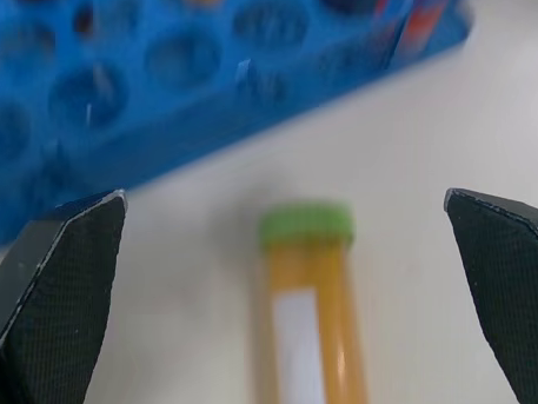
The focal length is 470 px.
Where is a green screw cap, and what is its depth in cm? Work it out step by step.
Location: (306, 224)
Edges: (260, 226), (354, 221)
Apparent size = √((354 - 260)² + (226 - 221)²) = 94 px
Actual size ≈ 3.1 cm
Depth = focal length × actual size / apparent size = 470 × 3.1 / 94 = 15.5 cm
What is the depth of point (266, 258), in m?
0.16
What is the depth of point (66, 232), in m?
0.07
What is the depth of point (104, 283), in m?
0.09
